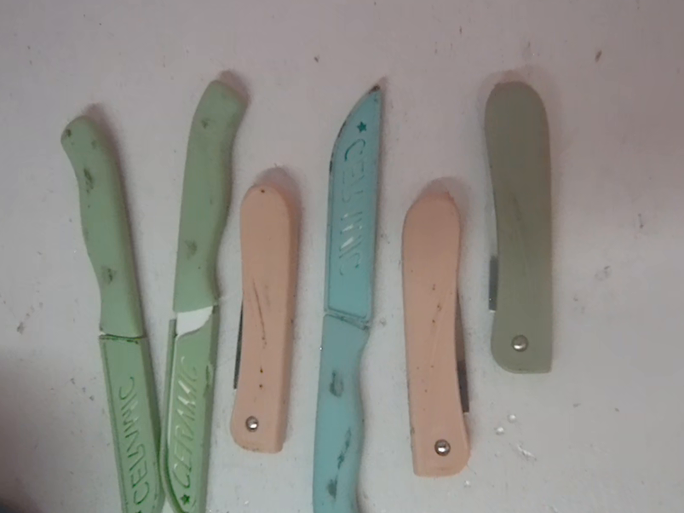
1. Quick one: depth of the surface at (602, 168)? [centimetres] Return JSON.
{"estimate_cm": 21.7}
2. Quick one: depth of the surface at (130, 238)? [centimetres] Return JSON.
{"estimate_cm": 25.5}
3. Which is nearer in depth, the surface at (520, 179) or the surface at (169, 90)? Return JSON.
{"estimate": "surface at (520, 179)"}
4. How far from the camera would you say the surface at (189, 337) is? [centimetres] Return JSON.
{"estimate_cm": 24.3}
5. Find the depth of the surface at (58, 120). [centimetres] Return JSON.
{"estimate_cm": 27.1}
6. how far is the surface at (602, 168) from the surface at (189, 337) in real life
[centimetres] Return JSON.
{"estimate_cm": 17.7}
